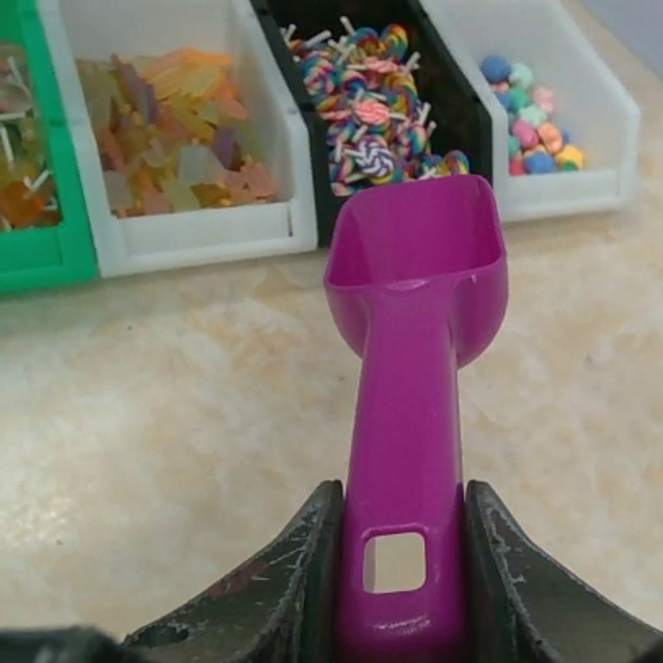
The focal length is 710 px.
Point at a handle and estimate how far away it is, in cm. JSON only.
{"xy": [400, 629], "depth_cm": 10.9}
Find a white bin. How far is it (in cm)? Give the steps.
Pixel: (247, 240)
Endpoints: (76, 148), (290, 98)
Apparent size = √((290 − 76)² + (148 − 98)²) = 220 px
Real size ≈ 12.0 cm
Distance = focal length × real size / apparent size = 710 × 12.0 / 220 = 38.7 cm
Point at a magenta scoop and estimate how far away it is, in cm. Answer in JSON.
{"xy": [415, 284], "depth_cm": 19.6}
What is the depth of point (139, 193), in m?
0.407
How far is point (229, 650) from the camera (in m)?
0.066
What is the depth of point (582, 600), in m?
0.087
